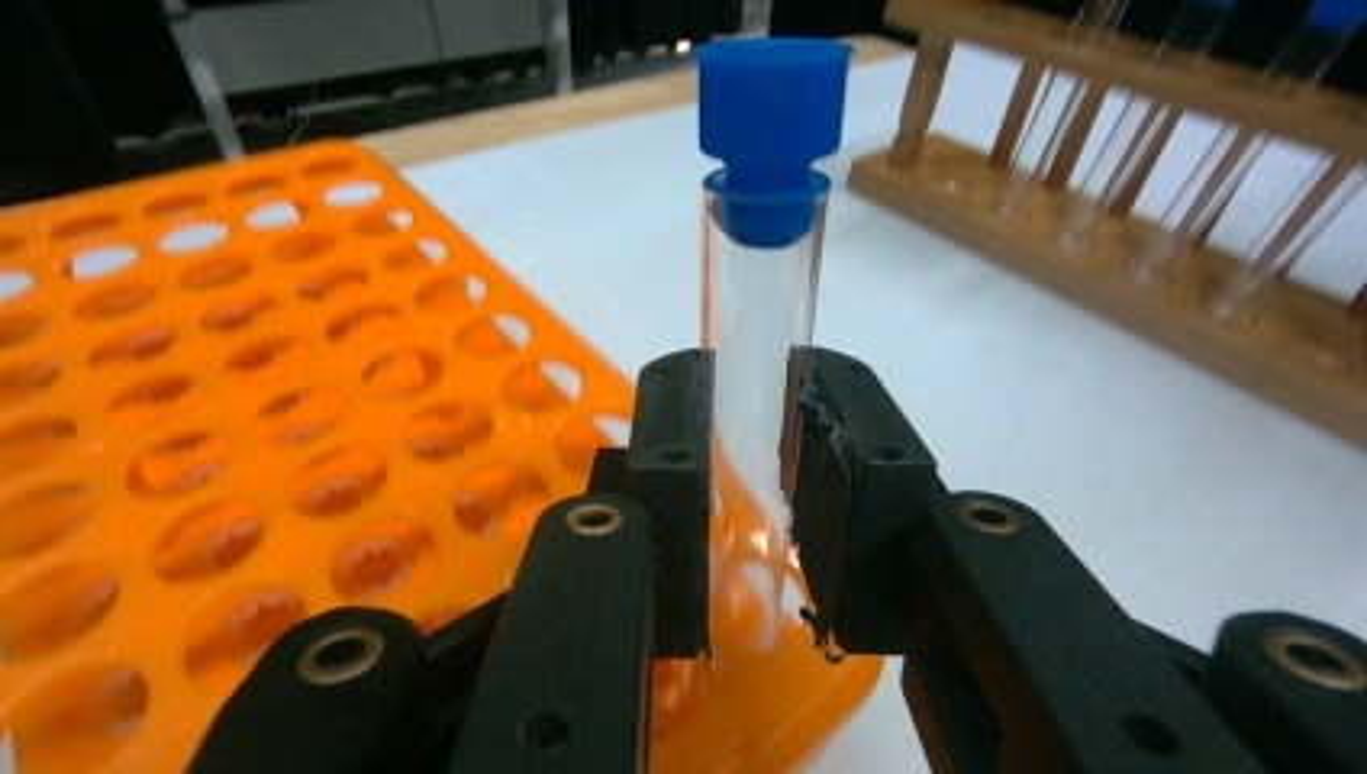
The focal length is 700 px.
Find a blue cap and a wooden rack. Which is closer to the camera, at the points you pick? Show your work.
Blue cap: at (772, 79), depth: about 6.0 cm
Wooden rack: at (1288, 346), depth: about 24.0 cm
Depths: 6.0 < 24.0
Answer: blue cap
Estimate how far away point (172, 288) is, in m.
0.18
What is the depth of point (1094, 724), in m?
0.05
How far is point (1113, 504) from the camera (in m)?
0.20
